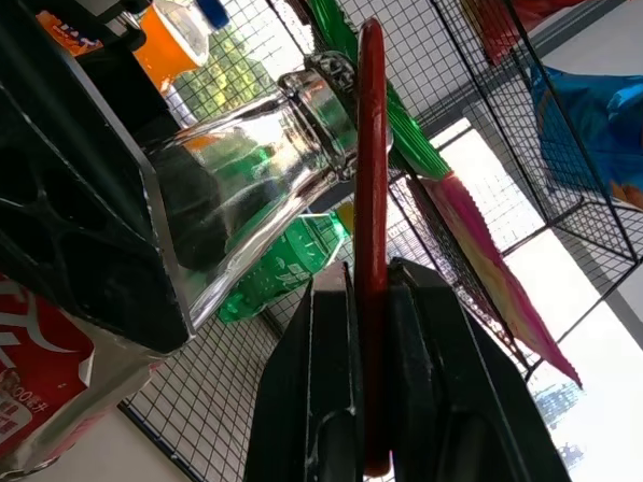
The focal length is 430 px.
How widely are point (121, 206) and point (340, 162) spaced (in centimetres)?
7.1

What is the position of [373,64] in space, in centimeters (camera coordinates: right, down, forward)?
(1.1, -3.9, 9.2)

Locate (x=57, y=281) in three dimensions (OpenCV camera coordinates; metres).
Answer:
(-0.041, 0.006, 0.066)

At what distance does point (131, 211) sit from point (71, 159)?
0.036 ft

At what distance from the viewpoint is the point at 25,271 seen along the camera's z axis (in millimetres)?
66

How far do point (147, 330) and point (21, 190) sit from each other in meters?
0.030

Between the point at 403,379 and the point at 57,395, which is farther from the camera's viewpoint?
the point at 57,395

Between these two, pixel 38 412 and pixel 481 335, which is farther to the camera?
pixel 38 412

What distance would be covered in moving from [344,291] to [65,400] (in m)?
0.070

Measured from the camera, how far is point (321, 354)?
2.52 inches

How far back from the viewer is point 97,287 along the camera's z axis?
0.069 m

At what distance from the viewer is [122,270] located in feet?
0.227

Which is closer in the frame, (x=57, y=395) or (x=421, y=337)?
(x=421, y=337)

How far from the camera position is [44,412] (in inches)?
3.78

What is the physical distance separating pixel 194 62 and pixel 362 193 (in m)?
0.369

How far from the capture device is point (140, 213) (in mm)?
66

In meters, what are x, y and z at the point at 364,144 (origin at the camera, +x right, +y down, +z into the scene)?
(0.009, -0.019, 0.084)

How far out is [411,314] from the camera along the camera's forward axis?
7.2 centimetres

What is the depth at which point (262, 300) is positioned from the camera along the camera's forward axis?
39.5 centimetres

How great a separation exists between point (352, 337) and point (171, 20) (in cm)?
36.7

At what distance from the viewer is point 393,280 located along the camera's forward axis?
0.085 metres
